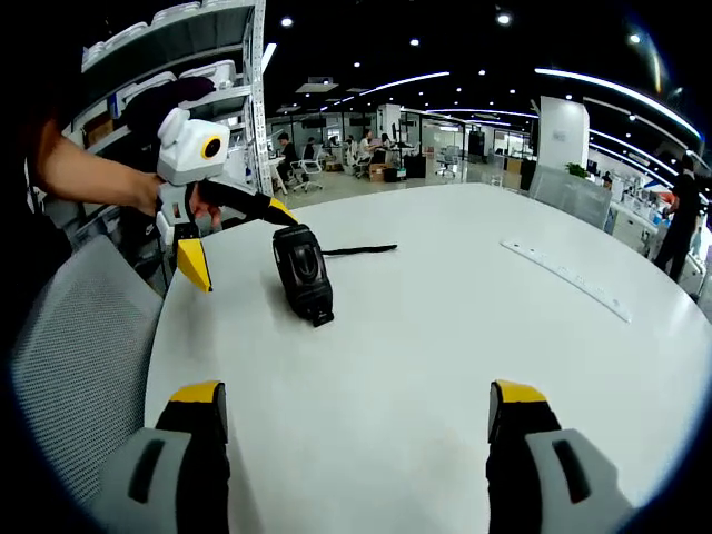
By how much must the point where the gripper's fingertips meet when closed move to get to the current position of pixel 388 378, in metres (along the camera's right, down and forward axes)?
(0.019, 0.024, 0.056)

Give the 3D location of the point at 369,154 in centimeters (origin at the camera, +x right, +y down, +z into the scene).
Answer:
(21.3, -276.5, 488.1)

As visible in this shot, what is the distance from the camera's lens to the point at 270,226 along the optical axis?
1.651 feet

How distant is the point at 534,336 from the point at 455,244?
8.79 inches

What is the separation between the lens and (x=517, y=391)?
0.262ft

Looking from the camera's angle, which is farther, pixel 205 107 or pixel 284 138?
pixel 284 138

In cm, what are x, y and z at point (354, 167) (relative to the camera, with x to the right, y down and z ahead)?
(-14.6, -252.4, 512.1)

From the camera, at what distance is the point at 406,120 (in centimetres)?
514.6

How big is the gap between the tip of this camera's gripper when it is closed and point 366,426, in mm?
52

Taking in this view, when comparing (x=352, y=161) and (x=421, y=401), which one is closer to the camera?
(x=421, y=401)

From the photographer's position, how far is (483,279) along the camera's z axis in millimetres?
292

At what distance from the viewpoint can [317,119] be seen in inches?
200.18

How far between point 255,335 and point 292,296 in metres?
0.059

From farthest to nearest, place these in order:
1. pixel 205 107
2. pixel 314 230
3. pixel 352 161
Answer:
pixel 352 161, pixel 205 107, pixel 314 230

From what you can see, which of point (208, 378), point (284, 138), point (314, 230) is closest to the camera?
point (208, 378)

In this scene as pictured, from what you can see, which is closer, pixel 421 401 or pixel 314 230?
pixel 421 401

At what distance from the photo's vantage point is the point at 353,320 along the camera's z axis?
24.3cm

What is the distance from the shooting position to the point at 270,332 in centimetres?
23.1

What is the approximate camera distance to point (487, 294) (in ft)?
0.873

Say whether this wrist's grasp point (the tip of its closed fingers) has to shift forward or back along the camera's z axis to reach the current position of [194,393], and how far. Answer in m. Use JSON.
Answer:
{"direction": "back", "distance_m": 0.049}

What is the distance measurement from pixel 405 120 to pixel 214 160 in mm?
6486

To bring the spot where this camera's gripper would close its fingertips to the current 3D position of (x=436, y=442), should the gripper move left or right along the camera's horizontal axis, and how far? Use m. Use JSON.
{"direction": "right", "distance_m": 0.050}

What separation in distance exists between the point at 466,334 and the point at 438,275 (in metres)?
0.108

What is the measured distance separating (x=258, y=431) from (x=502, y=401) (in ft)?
0.541

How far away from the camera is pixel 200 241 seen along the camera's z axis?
16.0 cm

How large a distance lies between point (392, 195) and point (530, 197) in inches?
30.58

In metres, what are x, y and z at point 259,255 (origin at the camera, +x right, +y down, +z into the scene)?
(-0.176, -0.035, 0.385)
